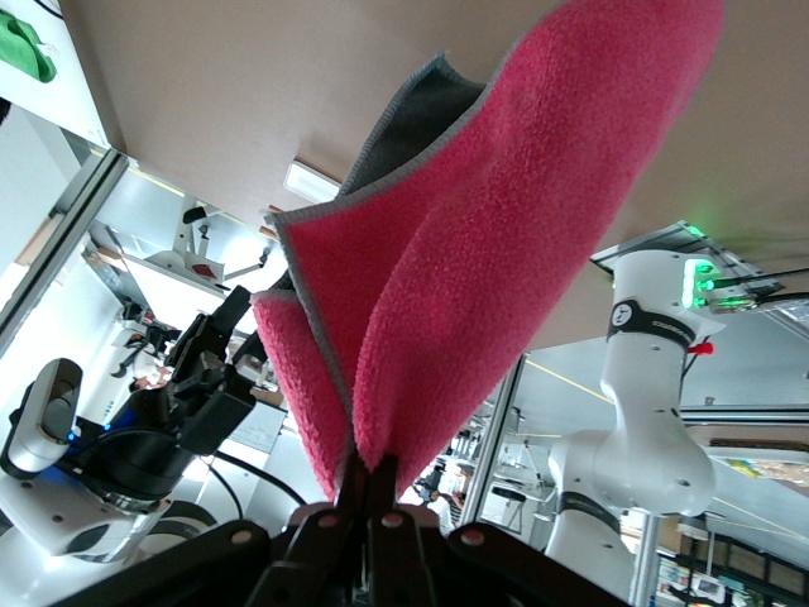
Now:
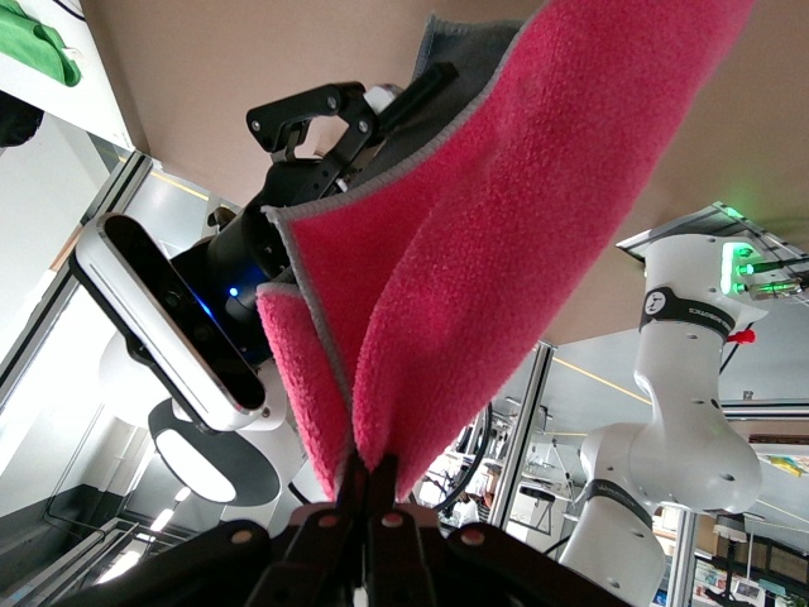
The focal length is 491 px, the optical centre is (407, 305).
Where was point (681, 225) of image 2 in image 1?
[648, 241]
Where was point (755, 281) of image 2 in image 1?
[714, 296]
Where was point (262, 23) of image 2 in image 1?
[245, 32]
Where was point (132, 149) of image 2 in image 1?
[107, 147]
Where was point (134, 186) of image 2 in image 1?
[110, 182]
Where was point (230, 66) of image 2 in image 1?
[212, 71]
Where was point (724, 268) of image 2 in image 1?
[687, 283]
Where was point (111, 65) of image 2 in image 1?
[89, 63]
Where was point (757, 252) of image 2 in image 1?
[717, 268]
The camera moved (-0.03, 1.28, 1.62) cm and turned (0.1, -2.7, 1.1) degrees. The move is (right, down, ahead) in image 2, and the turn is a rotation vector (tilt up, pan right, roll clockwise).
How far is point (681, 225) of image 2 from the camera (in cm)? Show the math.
In image 1: (648, 241)
Lens distortion: small
Without the rotation = (648, 241) rotated by (-0.1, 2.7, -1.1) degrees = (676, 235)
Parallax in y = 235 - 225 = 10 px
Pixels from centre = 235 - 305 = -70 px
Depth = (focal length * move down - pixels from centre * move ahead) / parallax = (491 * 1.28 - (-70) * 1.62) / 10 = (628.48 - (-113.4)) / 10 = 741.88 / 10 = 74.2 cm
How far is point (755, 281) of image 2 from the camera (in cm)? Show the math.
In image 1: (714, 296)
Lens distortion: small
Without the rotation = (714, 296) rotated by (-0.1, 2.7, -1.1) degrees = (747, 290)
Parallax in y = 290 - 281 = 9 px, too small to triangulate
Estimated depth ≈ 72.4 cm
